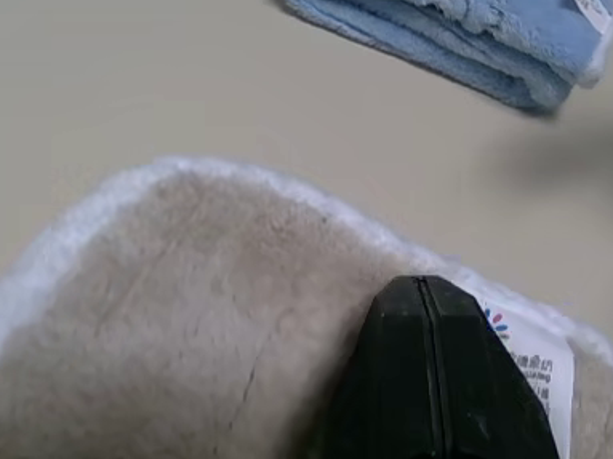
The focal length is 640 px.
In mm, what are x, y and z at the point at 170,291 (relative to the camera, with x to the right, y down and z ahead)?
(-22, 10, 105)

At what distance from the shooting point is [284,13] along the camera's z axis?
0.329 meters

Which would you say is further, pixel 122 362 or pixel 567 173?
pixel 567 173

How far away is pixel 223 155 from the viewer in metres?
0.242

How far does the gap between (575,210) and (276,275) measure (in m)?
0.188

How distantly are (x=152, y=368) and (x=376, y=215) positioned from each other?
0.481 ft

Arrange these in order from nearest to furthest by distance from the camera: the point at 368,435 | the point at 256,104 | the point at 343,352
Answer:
the point at 368,435 → the point at 343,352 → the point at 256,104

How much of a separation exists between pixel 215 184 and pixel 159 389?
3.7 cm

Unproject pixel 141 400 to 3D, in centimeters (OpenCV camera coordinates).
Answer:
(-2.4, 2.5, 9.5)

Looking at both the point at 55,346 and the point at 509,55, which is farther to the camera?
the point at 509,55

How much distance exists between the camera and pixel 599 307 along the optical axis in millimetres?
220

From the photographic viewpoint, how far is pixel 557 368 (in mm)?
108

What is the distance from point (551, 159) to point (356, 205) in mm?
106

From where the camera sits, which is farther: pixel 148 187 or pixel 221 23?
pixel 221 23

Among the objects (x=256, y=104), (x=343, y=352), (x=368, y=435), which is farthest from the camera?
(x=256, y=104)

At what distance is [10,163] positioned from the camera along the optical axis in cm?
22.0

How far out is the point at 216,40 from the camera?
0.298 m

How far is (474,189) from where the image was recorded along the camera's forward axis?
10.03 inches

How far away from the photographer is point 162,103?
10.14 inches

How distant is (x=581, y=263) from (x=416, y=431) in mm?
184

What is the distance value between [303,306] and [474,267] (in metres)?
0.128

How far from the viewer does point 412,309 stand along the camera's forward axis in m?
0.098

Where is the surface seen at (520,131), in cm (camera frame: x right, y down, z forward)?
(10.2, -4.6, 29.2)
